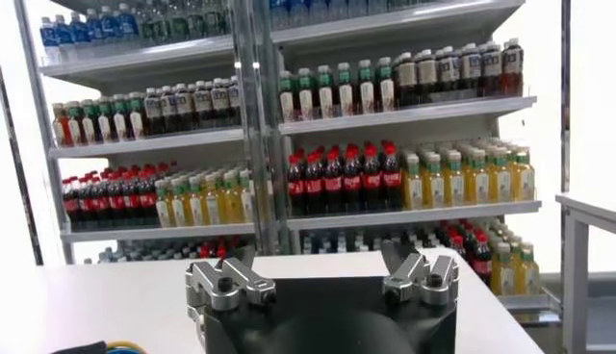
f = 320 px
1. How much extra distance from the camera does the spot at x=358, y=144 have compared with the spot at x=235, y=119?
0.21 m
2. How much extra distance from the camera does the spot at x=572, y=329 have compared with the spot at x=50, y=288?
0.30 m
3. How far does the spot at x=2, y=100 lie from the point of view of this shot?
1.20 m
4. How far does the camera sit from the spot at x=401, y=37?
1.33 m
